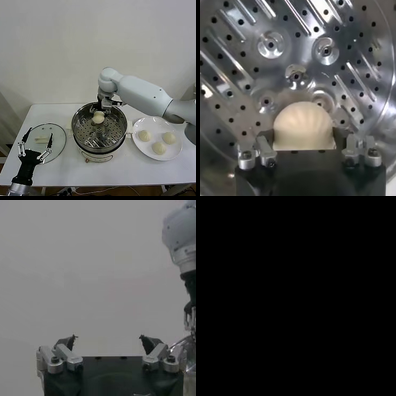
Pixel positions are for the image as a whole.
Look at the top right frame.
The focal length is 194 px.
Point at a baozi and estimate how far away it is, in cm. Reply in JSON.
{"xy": [303, 127], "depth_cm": 21.8}
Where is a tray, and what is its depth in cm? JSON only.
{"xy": [287, 51], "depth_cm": 24.5}
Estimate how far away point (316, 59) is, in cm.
25.5
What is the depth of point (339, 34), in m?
0.254
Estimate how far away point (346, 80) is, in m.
0.270
